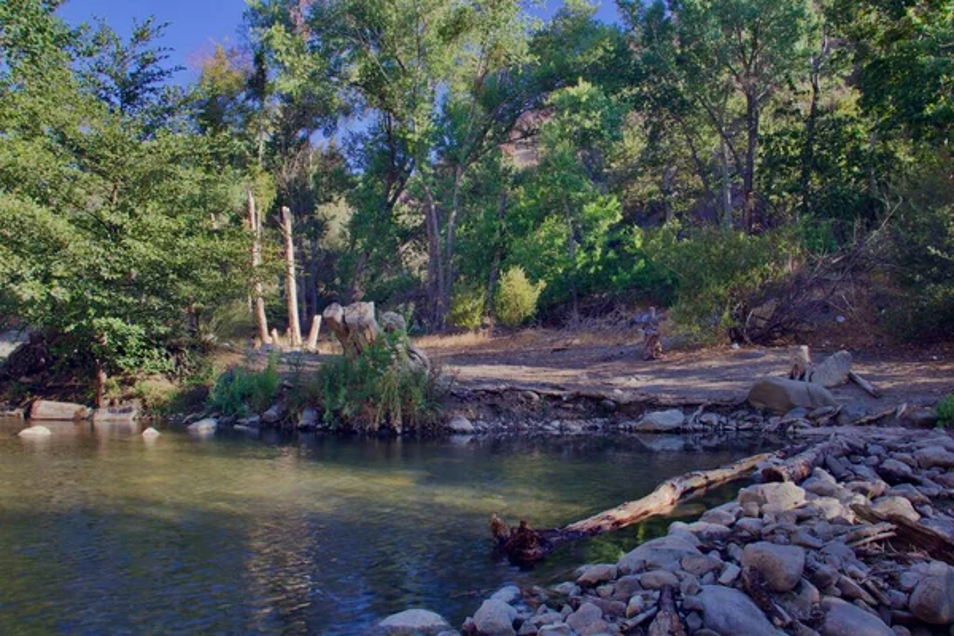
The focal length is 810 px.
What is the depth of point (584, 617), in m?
4.77
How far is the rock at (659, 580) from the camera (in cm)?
515.6
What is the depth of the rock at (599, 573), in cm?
554.7
